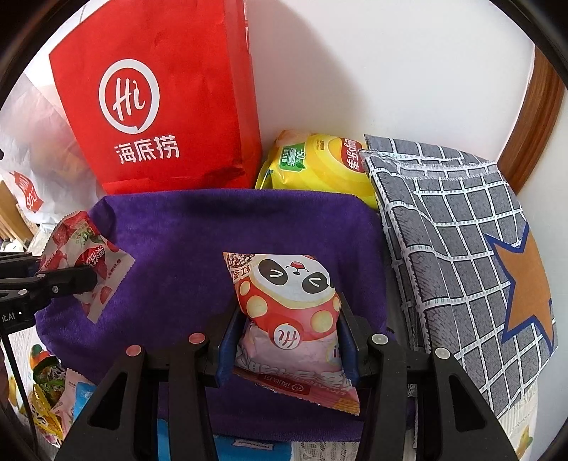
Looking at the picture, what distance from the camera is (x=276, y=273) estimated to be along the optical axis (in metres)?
0.097

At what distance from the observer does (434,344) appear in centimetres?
10.8

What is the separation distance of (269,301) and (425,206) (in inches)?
8.15

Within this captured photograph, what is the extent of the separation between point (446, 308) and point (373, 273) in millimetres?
63

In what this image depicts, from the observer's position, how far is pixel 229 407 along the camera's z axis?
0.386ft

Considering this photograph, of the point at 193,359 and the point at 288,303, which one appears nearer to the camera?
the point at 193,359

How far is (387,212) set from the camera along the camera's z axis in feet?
0.557

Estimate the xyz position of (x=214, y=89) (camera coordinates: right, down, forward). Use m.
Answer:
(-0.059, -0.120, 0.135)

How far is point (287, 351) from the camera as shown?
0.078 meters

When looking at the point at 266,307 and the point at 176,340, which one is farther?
the point at 176,340

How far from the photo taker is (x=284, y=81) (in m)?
0.221

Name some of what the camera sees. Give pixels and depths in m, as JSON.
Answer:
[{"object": "plump panda packet", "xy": [288, 312], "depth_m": 0.083}]

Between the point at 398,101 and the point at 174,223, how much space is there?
0.330 metres

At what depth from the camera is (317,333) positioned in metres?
0.082

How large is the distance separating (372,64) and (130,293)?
1.248 ft

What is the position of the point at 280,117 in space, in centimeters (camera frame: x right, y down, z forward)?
(-1.2, -16.8, 26.4)

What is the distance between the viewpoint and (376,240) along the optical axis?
17.6 centimetres

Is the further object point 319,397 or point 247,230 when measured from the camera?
point 247,230
